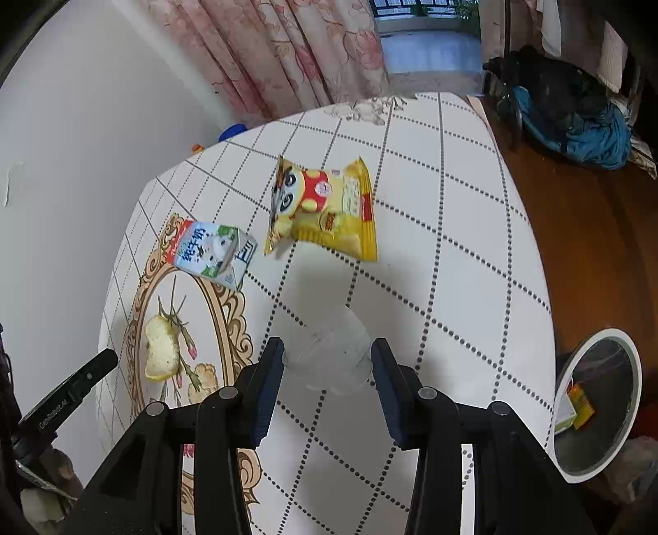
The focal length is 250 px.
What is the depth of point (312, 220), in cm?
17.3
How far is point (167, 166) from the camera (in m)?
0.707
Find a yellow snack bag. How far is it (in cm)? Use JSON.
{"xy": [329, 210], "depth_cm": 16.3}
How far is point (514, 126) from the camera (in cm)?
54.9
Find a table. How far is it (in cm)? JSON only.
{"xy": [473, 264], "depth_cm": 15.8}
